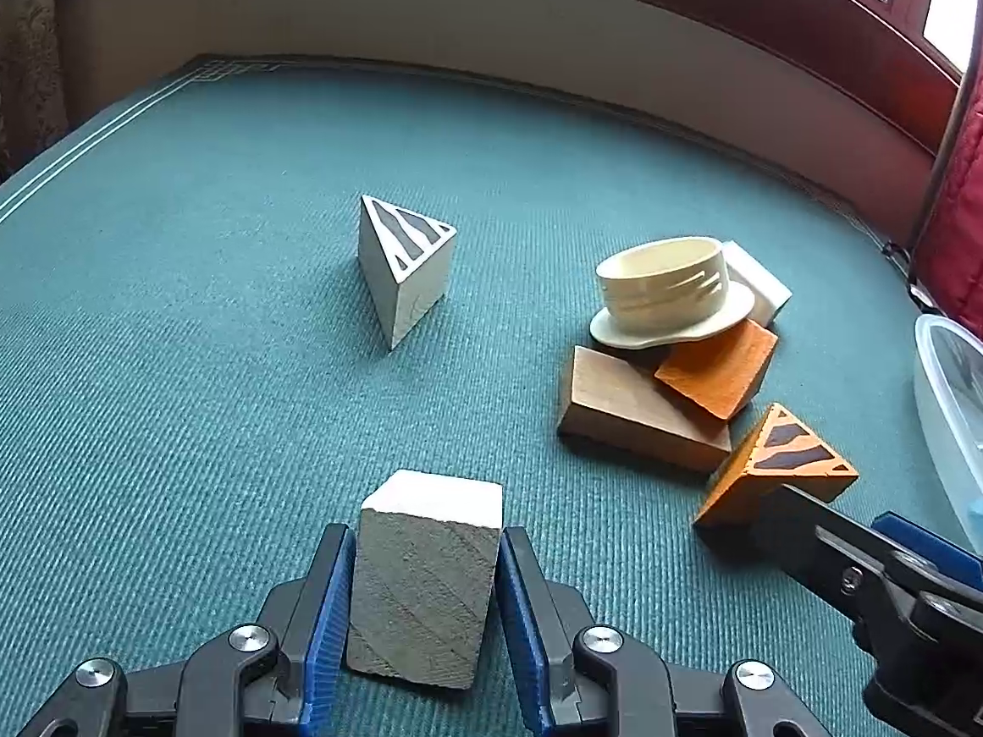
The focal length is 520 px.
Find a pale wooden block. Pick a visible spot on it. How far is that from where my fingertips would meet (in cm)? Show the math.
Where the fingertips would meet: at (419, 539), depth ≈ 13.1 cm
Pale wooden block: at (427, 535), depth ≈ 10.4 cm
Ahead = object depth − fingertip depth = 10.4 − 13.1 = -2.7 cm
Right of the fingertips ≈ 0.2 cm
Down from the fingertips ≈ -0.8 cm
Total distance = √(ahead² + right² + down²) = √((-2.7)² + 0.2² + (-0.8)²) = 2.8 cm
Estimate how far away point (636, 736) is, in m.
0.055
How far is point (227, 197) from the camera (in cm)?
23.6
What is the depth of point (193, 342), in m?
0.170
